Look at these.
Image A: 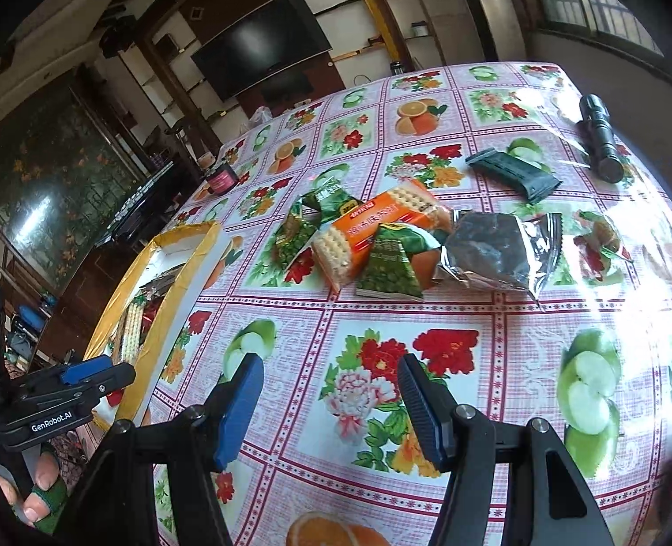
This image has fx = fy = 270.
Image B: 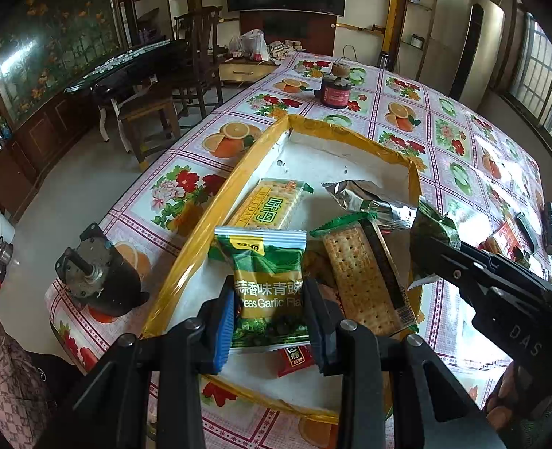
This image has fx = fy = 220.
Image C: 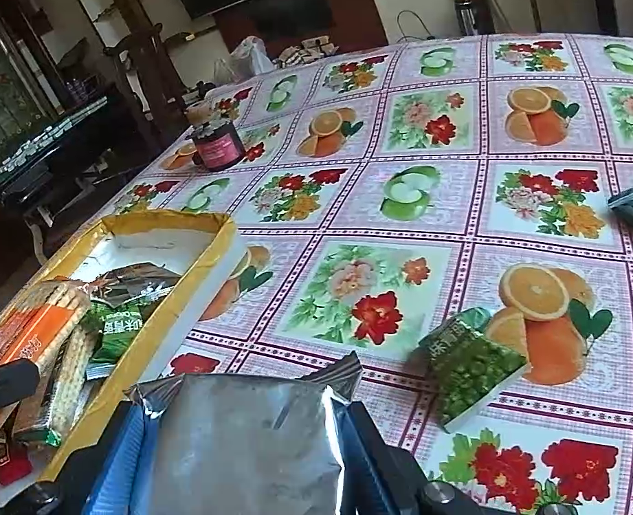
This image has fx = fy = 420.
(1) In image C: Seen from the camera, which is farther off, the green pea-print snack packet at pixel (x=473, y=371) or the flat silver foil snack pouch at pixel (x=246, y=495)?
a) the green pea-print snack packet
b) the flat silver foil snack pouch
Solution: a
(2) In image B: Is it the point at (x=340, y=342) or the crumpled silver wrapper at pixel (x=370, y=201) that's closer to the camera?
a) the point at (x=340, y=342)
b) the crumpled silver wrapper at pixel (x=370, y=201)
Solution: a
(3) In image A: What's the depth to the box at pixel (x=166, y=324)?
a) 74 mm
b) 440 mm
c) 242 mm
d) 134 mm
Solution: c
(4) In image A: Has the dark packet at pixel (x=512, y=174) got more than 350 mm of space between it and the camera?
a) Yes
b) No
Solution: b
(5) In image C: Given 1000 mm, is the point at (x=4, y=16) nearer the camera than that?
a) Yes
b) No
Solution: b
